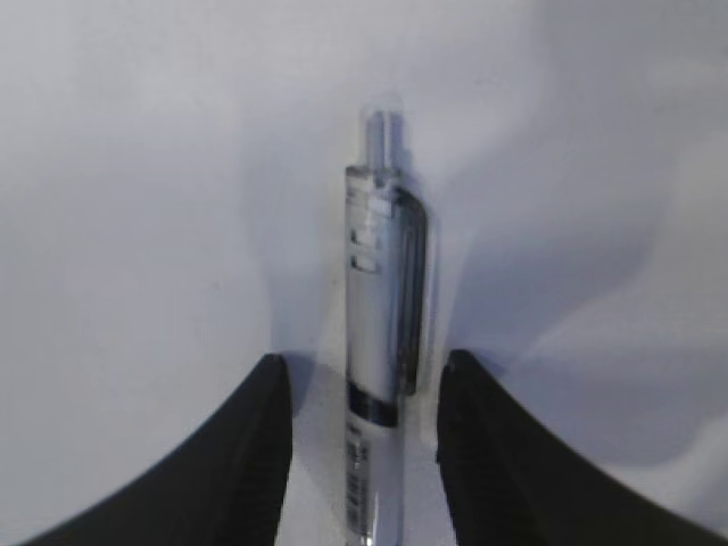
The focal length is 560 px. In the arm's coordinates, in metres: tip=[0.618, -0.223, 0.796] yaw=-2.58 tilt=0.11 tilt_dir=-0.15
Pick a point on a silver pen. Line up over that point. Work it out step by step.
Silver pen: pixel (385, 218)
Where the gripper would land: (361, 368)
Offset right in the image ≈ 0.004 m
Offset up in the image ≈ 0.035 m
Image right, in the arm's axes = (cos(yaw), sin(yaw)) = (cos(-2.58), sin(-2.58)) = (-0.846, -0.533)
Image up, in the arm's axes = (-sin(yaw), cos(yaw)) = (0.533, -0.846)
Move = offset right * image right + offset up * image up = 0.004 * (-0.846, -0.533) + 0.035 * (0.533, -0.846) = (0.015, -0.032) m
New position = tip + move = (0.618, -0.223) + (0.015, -0.032) = (0.633, -0.255) m
Distance to move = sqrt(0.015^2 + (-0.032)^2) = 0.035 m
Lined up already (within 0.02 m)? 0.035 >= 0.02, so no
